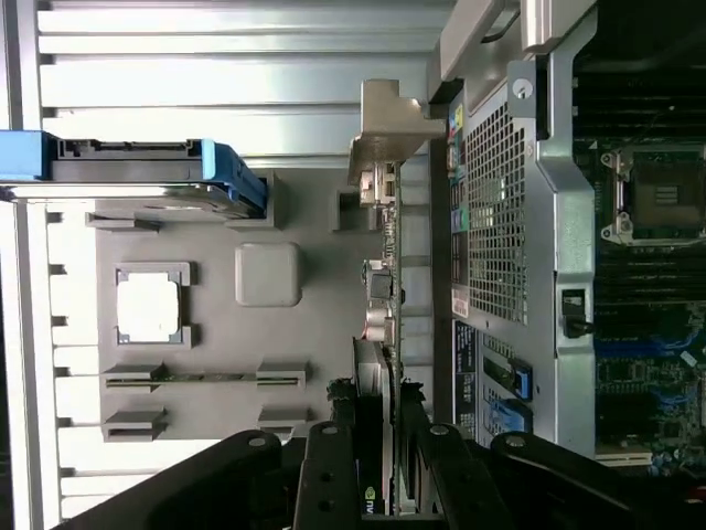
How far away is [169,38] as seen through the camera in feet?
1.08

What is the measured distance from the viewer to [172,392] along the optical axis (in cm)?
33.1

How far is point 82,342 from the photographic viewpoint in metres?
0.34

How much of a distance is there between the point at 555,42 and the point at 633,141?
193 mm

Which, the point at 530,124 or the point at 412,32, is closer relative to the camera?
the point at 530,124

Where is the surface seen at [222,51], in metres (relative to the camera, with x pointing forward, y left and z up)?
(0.332, 0.100, 0.168)

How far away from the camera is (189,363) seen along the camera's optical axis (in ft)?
1.08

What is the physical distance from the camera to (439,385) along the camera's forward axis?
33.1 centimetres

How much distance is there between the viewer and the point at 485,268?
0.26m

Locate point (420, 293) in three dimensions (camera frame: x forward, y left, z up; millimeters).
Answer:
(341, -54, -18)

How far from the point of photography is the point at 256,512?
96 millimetres

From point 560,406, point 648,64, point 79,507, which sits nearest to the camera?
point 560,406

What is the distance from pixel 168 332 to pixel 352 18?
0.28 m

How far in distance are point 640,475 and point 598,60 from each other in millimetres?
313

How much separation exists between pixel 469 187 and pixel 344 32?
161 mm

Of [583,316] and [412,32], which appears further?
[412,32]

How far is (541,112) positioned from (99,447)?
383 millimetres

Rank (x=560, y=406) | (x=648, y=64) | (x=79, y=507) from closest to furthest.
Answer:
1. (x=560, y=406)
2. (x=648, y=64)
3. (x=79, y=507)

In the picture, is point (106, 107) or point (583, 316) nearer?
point (583, 316)

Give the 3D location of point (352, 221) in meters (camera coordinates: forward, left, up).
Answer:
(0.319, 0.000, 0.036)

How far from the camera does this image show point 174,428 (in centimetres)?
33.3

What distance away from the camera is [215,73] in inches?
13.08

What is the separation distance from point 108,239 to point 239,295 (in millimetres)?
192
